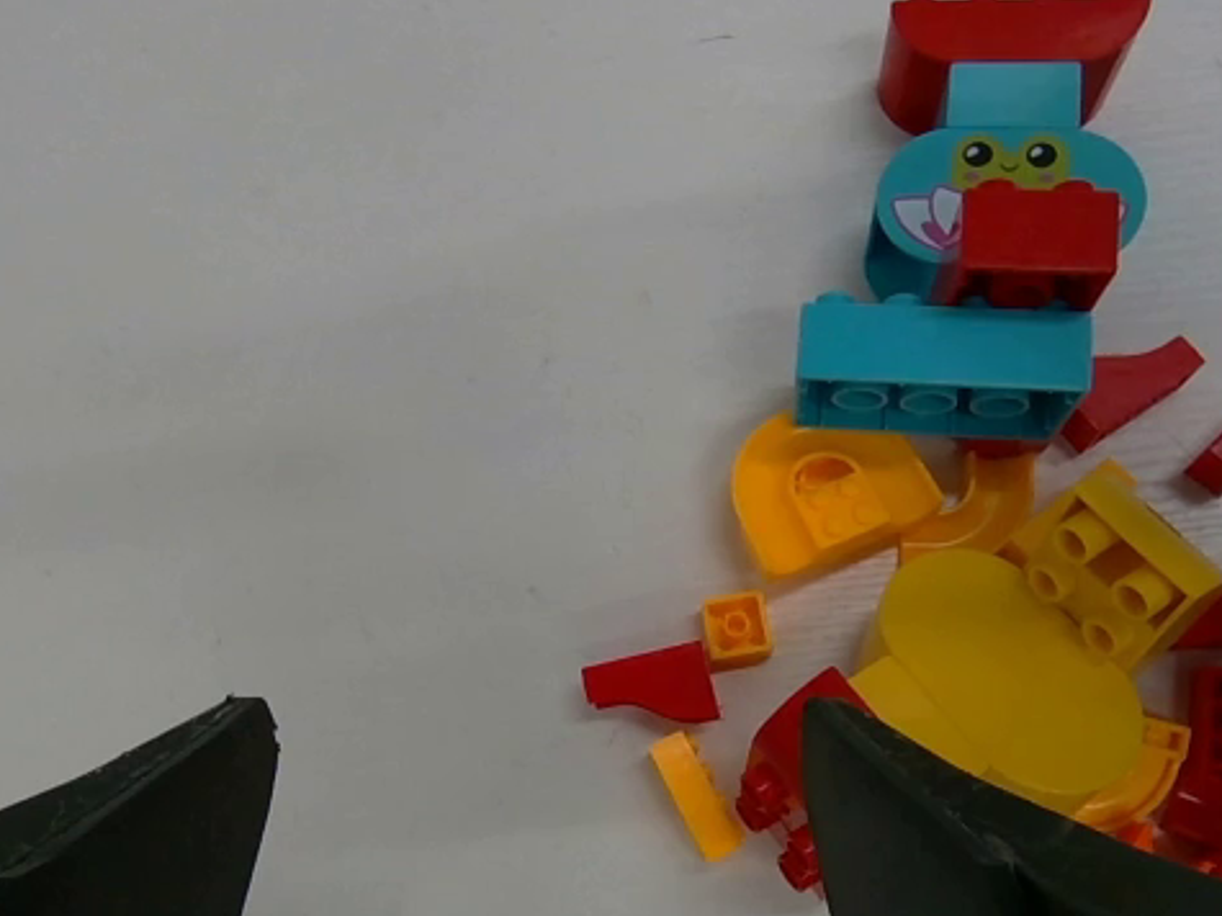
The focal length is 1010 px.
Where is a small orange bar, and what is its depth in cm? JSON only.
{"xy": [690, 796], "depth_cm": 24.5}
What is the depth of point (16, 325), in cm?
32.5
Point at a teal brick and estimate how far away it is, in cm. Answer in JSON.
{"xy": [948, 364], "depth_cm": 22.2}
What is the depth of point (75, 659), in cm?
29.7
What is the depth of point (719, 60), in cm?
30.1
